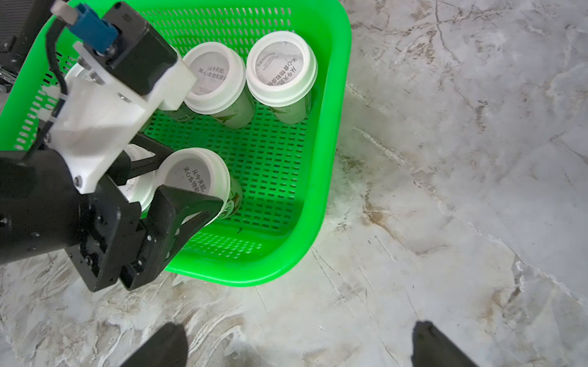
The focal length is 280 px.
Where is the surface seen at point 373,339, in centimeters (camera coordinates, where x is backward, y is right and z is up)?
(-26.6, 7.6, -13.8)

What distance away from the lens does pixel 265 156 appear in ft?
1.088

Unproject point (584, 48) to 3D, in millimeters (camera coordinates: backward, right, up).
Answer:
(-284, 306, 133)

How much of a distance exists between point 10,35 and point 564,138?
2.370 ft

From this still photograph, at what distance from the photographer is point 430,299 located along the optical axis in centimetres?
26.3

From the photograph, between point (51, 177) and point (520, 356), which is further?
point (520, 356)

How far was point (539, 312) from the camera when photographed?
24.1 cm

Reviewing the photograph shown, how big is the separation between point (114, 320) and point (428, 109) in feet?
1.403

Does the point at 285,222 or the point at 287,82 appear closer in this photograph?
the point at 287,82

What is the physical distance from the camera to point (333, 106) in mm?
225

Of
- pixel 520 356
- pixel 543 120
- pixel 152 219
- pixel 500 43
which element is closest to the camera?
pixel 152 219

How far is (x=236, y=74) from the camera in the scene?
0.275m

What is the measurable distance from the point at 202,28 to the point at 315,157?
22.4 centimetres

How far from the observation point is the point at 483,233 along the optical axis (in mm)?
265

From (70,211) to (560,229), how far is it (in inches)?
15.01

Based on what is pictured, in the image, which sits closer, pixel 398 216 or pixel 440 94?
pixel 398 216

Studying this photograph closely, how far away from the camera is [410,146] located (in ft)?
0.989

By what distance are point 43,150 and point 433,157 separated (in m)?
0.319

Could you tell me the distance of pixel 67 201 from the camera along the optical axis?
15.3 centimetres

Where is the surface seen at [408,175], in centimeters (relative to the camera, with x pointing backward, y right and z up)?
(-29.5, 12.3, 0.8)

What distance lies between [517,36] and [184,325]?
0.476 metres

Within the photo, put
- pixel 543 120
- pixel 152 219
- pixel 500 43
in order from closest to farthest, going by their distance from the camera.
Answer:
pixel 152 219, pixel 543 120, pixel 500 43

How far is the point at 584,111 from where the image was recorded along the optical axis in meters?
0.270
